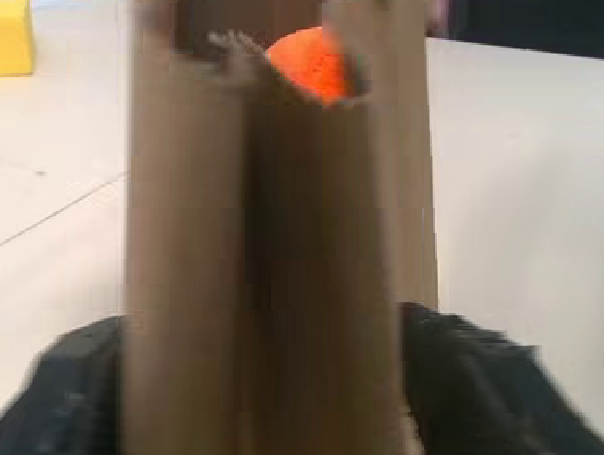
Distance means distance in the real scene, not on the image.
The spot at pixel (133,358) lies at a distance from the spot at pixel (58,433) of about 1.4 cm.
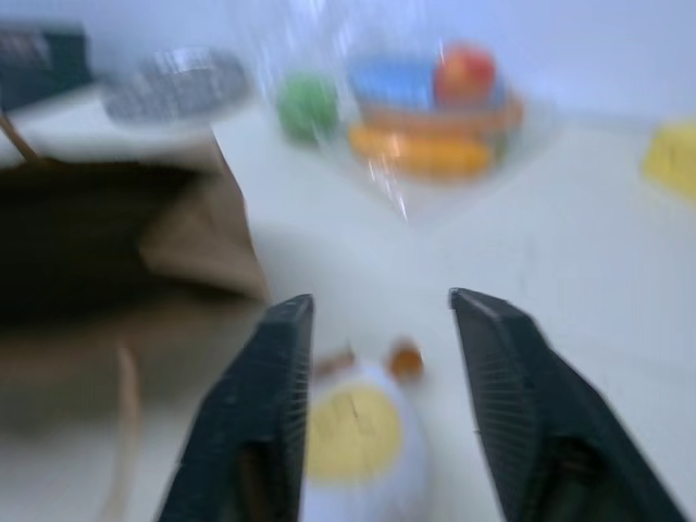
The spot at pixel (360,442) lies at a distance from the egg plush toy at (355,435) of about 0.3 cm.
